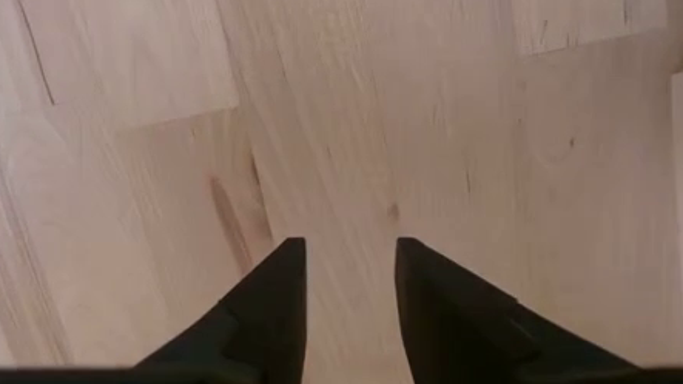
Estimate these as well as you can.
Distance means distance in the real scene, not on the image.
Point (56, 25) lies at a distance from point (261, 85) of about 75 mm.
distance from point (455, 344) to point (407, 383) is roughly 140 mm
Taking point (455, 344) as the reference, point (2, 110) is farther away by 99 mm.
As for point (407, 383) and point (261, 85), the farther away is point (407, 383).
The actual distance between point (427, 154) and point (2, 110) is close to 157 mm.
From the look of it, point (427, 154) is 180 mm from the camera.
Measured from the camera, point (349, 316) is 197 mm away.
